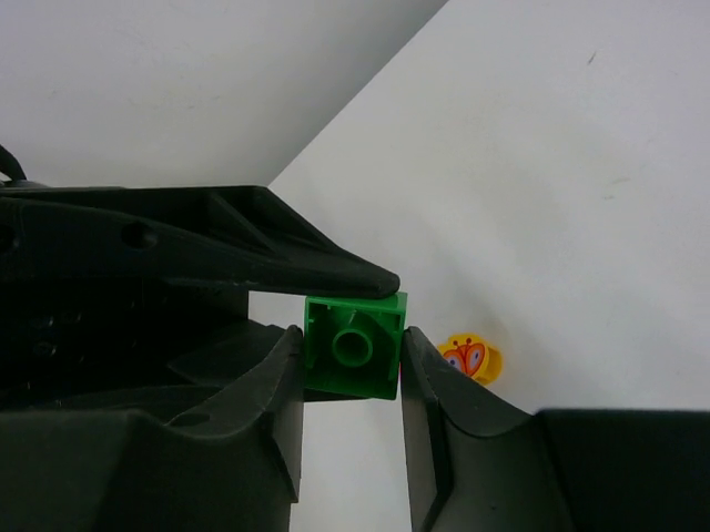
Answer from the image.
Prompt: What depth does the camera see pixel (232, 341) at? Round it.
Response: 18 centimeters

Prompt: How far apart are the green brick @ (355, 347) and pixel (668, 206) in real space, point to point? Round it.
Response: 31 centimeters

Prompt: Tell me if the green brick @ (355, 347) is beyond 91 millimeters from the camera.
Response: yes

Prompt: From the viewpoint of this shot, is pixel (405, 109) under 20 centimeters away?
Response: no

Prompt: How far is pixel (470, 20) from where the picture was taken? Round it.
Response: 52 centimeters

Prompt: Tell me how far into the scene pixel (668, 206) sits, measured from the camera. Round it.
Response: 33 centimeters

